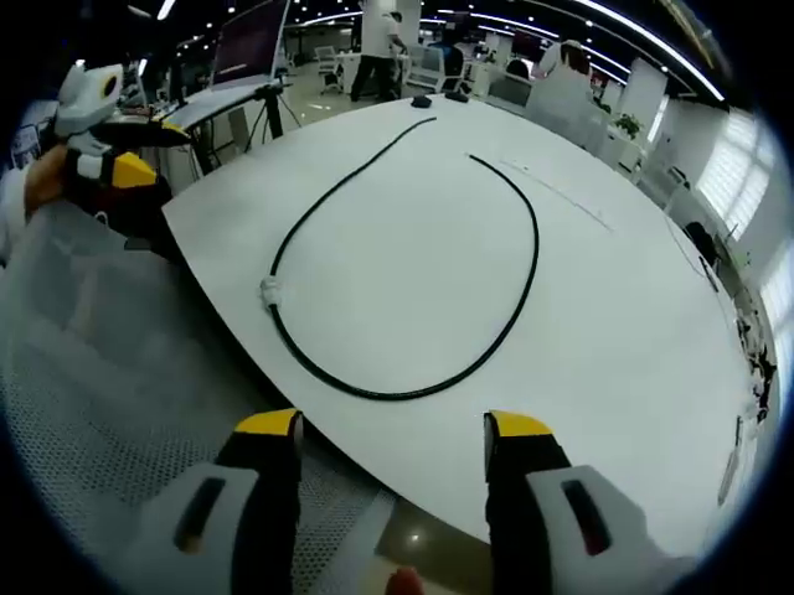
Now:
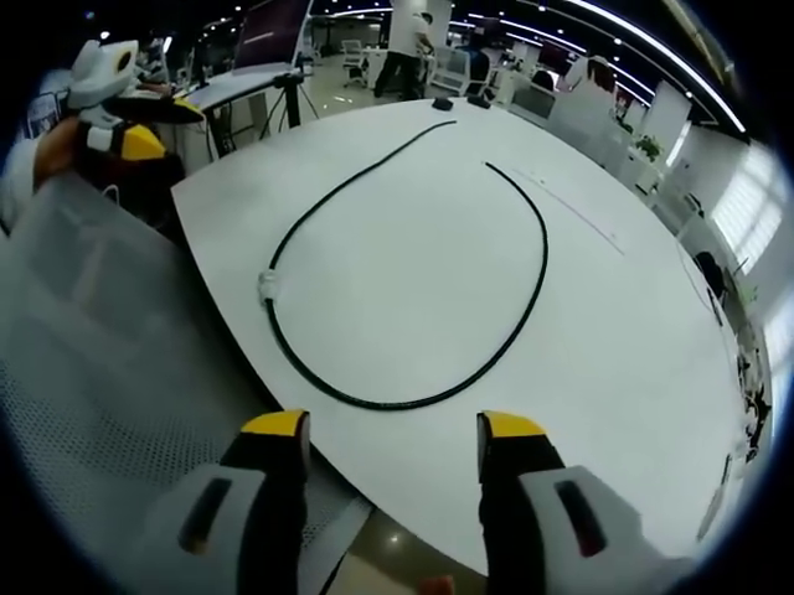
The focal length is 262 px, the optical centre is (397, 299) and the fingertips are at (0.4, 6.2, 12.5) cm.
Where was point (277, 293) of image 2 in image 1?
[280, 298]
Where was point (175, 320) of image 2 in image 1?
[178, 337]
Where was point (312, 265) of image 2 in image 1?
[310, 269]
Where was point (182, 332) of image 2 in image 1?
[187, 349]
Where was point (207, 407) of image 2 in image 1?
[219, 415]
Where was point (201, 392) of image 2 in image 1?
[211, 401]
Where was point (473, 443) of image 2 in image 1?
[479, 439]
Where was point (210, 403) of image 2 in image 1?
[221, 411]
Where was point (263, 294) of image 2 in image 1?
[267, 300]
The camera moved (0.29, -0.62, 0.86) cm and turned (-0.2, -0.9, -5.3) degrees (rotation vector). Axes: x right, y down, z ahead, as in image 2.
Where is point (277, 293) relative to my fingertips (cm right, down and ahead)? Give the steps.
Match in image 1: (280, 298)
Lens distortion: small
Corrected for the turn = (280, 298) rotated by (0.2, 0.9, 5.3) degrees = (286, 287)
Disparity in x = 286 − 277 = 9 px, too small to triangulate
Depth ≈ 24.4 cm
Right of the camera ≈ -12.1 cm
Down from the camera ≈ -0.5 cm
From the fingertips = (right, down, depth) − fingertips = (-12.1, -0.5, 24.4) − (0.4, 6.2, 12.5) = (-12.5, -6.7, 11.9) cm
Between the fingers? no
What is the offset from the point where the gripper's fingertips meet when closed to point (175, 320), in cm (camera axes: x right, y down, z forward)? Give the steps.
Match in image 1: (178, 337)
Lens distortion: too large to triangulate
Depth ≈ 19.9 cm
Right of the camera ≈ -23.2 cm
Down from the camera ≈ 2.2 cm
From the fingertips = (right, down, depth) − fingertips = (-23.2, 2.2, 19.9) − (0.4, 6.2, 12.5) = (-23.6, -4.0, 7.4) cm
Between the fingers? no
